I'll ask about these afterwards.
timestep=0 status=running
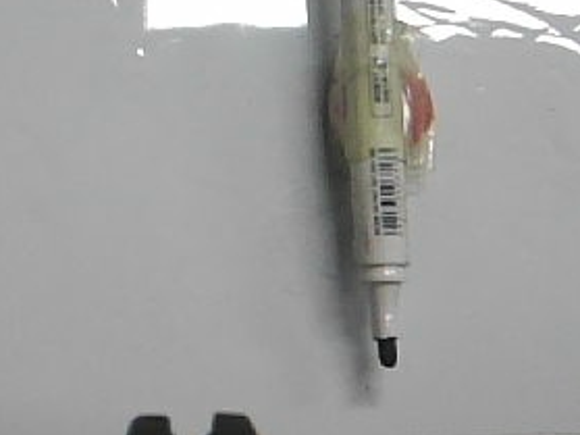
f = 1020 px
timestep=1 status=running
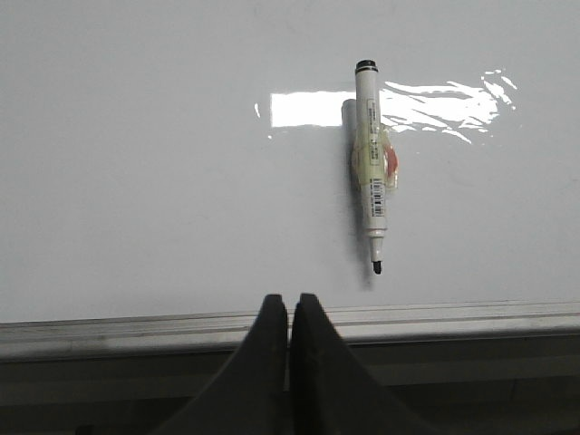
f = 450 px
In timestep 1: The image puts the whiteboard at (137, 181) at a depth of 294 millimetres.
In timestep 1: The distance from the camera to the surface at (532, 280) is 296 millimetres.
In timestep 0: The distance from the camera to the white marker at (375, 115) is 284 millimetres.
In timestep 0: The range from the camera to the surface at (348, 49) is 292 millimetres.
